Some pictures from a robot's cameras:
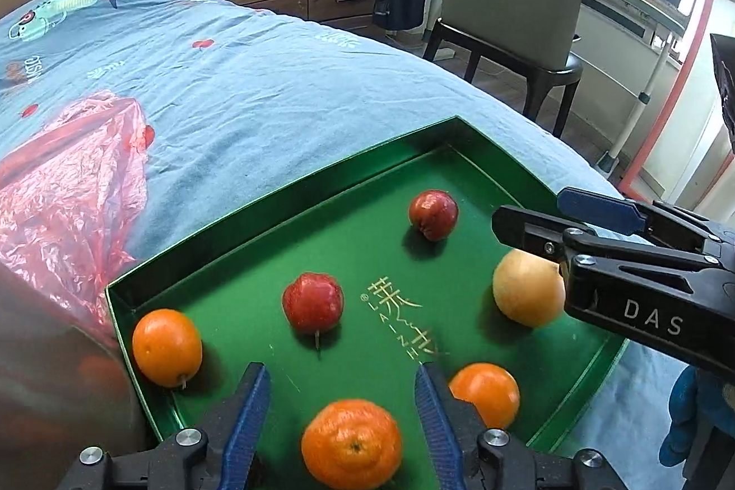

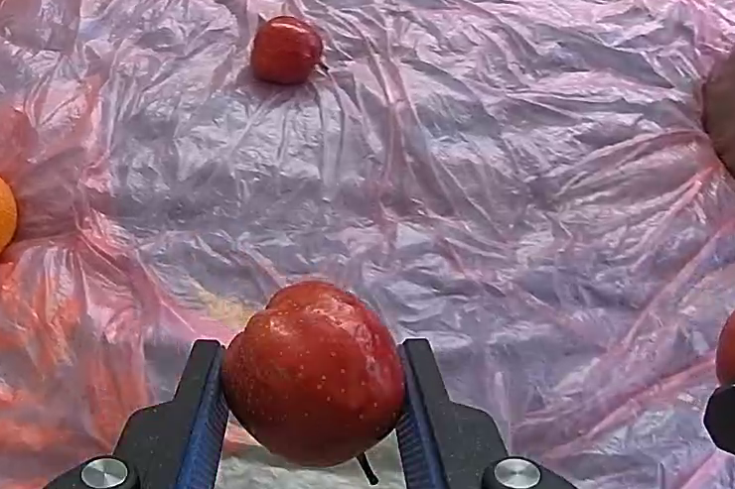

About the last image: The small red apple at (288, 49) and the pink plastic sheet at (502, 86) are 114 mm apart.
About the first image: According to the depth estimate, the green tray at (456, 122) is 261 mm from the camera.
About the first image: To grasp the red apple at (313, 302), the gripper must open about 33 mm.
